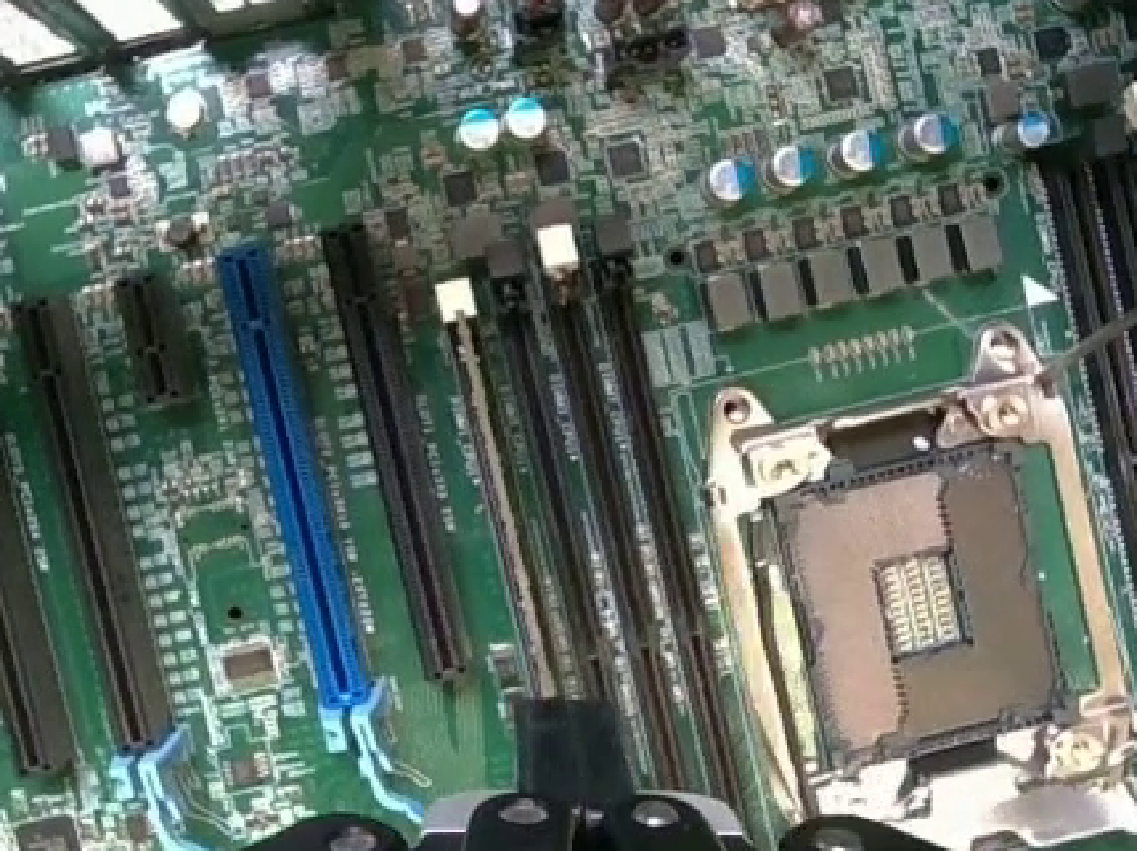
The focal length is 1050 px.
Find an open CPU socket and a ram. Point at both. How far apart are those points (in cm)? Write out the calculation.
Open CPU socket: pixel (913, 597), depth ≈ 21.2 cm
Ram: pixel (491, 491), depth ≈ 20.9 cm
Gap in the image plane ≈ 8.9 cm
Depth gap = 21.2 − 20.9 = 0.3 cm
Straight-line distance = √(gap in the image plane² + depth gap²) = √(8.9² + 0.3²) = 8.9 cm
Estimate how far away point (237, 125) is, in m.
0.209
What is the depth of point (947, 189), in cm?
21.0
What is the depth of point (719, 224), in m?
0.210
